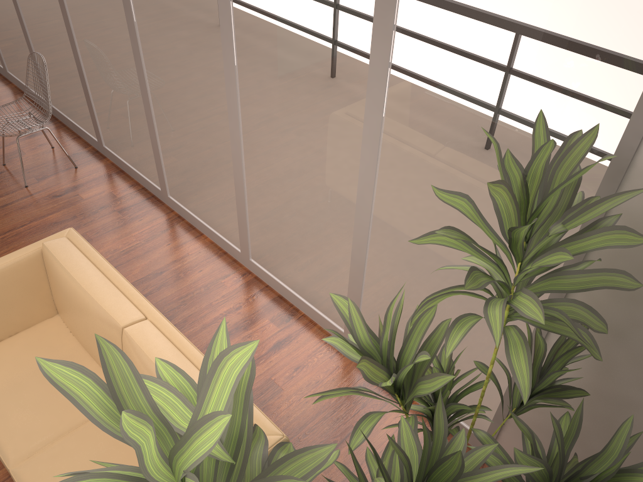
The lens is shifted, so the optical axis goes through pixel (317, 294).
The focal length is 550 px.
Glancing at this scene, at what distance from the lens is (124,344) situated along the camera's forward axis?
8.18 feet

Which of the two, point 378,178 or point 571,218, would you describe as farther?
point 378,178

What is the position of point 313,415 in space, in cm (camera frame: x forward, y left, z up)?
(314, 3, -69)

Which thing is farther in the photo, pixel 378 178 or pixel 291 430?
pixel 291 430

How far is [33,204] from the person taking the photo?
446cm

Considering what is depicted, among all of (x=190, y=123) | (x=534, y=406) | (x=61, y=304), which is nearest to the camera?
(x=534, y=406)

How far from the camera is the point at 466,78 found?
1.97 meters

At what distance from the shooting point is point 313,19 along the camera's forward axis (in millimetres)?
2367

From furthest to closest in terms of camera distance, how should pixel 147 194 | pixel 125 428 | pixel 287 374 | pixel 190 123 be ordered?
pixel 147 194
pixel 190 123
pixel 287 374
pixel 125 428

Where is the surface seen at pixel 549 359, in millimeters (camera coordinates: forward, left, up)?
(1913, -801, -225)

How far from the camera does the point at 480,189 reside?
2.16 metres

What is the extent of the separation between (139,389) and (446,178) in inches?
66.5

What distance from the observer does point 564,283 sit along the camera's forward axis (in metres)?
1.59

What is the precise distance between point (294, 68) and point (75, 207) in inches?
104

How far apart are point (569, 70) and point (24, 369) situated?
2.72 metres

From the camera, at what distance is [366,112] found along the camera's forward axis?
2391 mm

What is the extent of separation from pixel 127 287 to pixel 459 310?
5.22 feet

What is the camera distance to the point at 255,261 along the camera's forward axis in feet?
12.6

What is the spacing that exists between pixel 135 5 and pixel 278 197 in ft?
4.86

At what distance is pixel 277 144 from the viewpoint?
299 cm

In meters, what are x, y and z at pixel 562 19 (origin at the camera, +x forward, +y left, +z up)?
(1.65, -0.73, 0.82)

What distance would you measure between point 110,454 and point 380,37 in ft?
6.89
